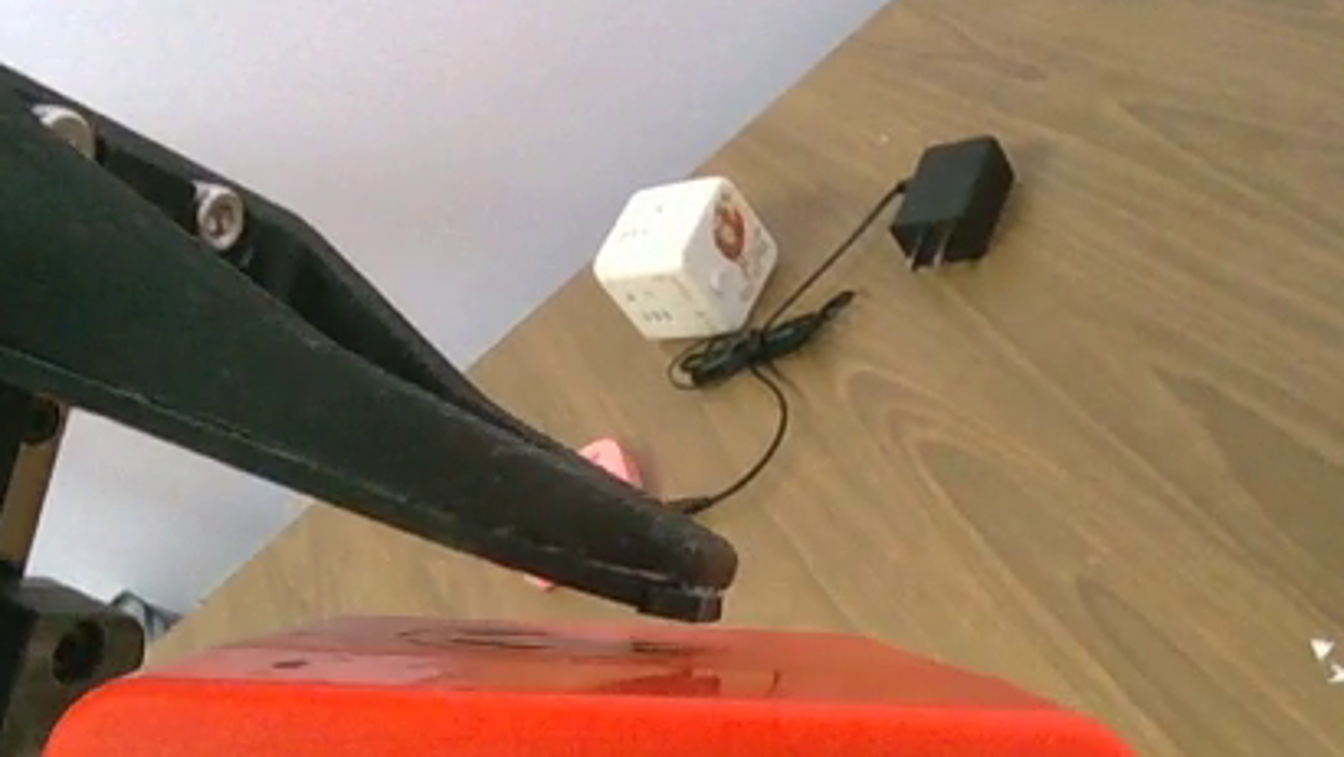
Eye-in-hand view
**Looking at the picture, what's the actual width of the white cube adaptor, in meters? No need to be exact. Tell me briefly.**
Roughly 0.07 m.

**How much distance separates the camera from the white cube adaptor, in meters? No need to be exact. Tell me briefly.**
0.58 m from the camera.

